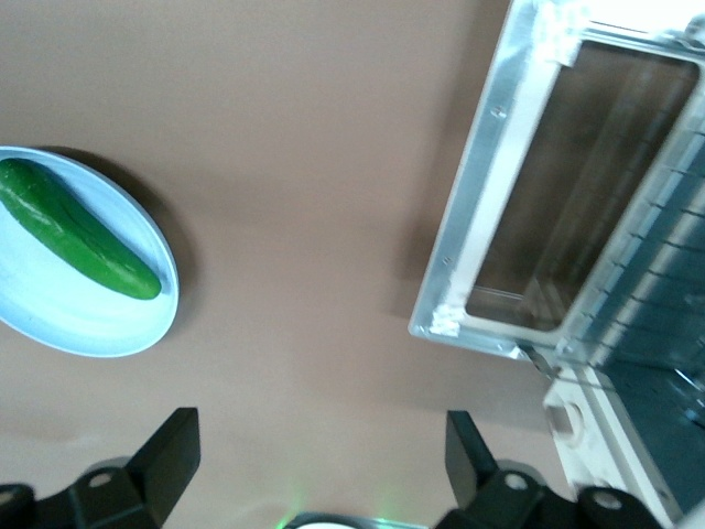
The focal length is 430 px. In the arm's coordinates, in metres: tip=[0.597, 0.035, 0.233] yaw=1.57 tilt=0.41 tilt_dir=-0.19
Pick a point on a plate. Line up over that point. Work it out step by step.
Plate: at (52, 303)
Spot straight below the gripper: (367, 186)
Error right in the image ≈ -0.333 m
Error up in the image ≈ -0.127 m
Image right, in the arm's axes = (cos(yaw), sin(yaw)) = (cos(1.57), sin(1.57)) = (0.001, 1.000)
Image up, in the arm's axes = (-sin(yaw), cos(yaw)) = (-1.000, 0.001)
Move = error right · image right + error up · image up = -0.333 · (0.001, 1.000) + (-0.127) · (-1.000, 0.001) = (0.127, -0.333) m
Target = tip + move = (0.597, 0.035) + (0.127, -0.333) = (0.724, -0.298) m
Length of the move = √(0.127² + (-0.333)²) = 0.356 m
Lined up already (within 0.02 m)? 0.356 ≥ 0.02, so no
